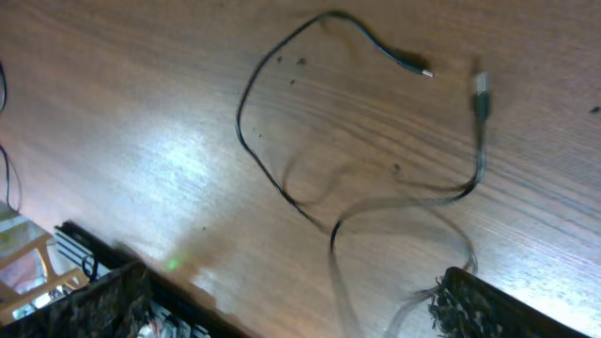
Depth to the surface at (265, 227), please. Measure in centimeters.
33.3 cm.

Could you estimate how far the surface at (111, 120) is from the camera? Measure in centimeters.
38.2 cm.

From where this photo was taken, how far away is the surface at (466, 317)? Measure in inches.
3.2 in.

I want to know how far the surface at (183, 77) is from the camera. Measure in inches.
12.3 in.

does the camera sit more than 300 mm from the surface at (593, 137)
No.

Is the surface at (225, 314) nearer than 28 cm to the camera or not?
No.

